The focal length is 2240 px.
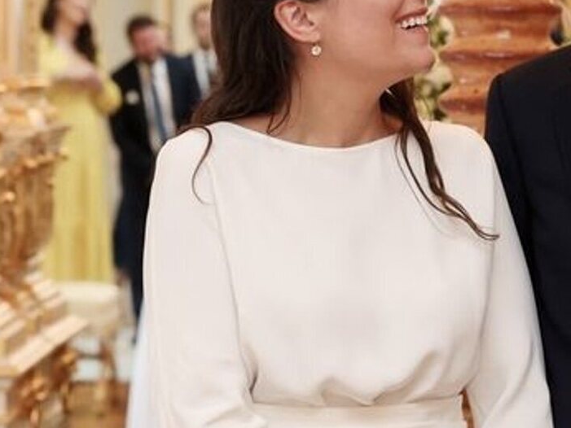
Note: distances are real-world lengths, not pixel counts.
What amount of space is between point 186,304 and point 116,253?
852 centimetres

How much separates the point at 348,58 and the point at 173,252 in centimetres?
28

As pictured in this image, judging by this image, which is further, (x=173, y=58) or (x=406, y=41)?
(x=173, y=58)

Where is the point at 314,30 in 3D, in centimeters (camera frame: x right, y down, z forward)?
(3, -20, 246)

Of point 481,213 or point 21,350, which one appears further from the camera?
point 21,350

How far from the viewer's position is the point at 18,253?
19.4 ft

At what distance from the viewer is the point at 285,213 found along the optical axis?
244cm

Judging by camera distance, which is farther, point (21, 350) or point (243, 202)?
point (21, 350)

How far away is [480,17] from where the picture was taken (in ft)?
11.8

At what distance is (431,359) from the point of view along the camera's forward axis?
8.00 ft

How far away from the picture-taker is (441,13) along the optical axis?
371 centimetres

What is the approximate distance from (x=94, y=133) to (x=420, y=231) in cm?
752

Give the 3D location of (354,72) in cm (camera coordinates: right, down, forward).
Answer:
(8, -16, 246)

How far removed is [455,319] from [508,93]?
311 millimetres

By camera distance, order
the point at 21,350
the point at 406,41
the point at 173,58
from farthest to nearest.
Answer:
1. the point at 173,58
2. the point at 21,350
3. the point at 406,41

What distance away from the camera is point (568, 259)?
246 centimetres

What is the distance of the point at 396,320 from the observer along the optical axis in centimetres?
243

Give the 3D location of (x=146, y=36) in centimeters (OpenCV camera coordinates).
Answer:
(-63, -80, 1018)

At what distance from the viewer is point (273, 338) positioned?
2.41 m

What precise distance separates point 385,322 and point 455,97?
119 centimetres

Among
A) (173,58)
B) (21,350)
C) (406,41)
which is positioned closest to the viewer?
(406,41)

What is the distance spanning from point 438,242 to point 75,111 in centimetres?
741

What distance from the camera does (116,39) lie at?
13161mm
